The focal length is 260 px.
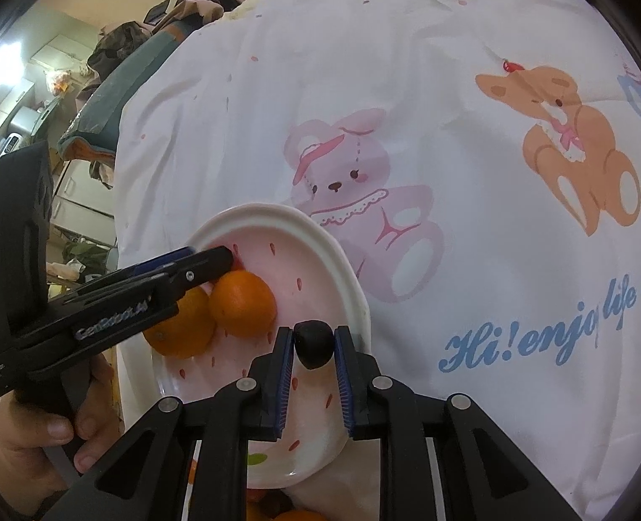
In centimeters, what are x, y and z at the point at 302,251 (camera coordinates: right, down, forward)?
(-1.1, -0.6, 15.7)

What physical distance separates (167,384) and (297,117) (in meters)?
0.264

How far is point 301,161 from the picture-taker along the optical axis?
7.43 inches

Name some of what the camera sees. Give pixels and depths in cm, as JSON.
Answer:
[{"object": "dark plum", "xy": [313, 344], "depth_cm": 11.5}, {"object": "plate", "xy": [357, 301], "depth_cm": 12.3}]

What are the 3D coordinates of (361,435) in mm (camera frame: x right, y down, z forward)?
(12, 52, 63)

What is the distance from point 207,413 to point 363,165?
156 mm

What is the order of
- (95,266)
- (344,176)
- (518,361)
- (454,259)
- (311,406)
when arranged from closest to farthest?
(518,361) → (454,259) → (311,406) → (344,176) → (95,266)

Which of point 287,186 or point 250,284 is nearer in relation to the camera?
point 250,284

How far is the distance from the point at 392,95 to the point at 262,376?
0.636 feet

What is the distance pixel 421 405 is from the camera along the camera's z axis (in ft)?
0.227

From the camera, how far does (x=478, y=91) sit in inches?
4.76

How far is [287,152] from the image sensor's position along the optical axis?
0.202 metres

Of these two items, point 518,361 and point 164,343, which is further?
point 164,343

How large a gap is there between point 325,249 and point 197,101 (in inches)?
14.66

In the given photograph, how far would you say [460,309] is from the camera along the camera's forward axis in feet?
0.354

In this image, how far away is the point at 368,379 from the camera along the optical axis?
82 millimetres

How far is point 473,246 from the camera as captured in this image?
11.0 cm

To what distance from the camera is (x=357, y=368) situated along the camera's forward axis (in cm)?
8.6
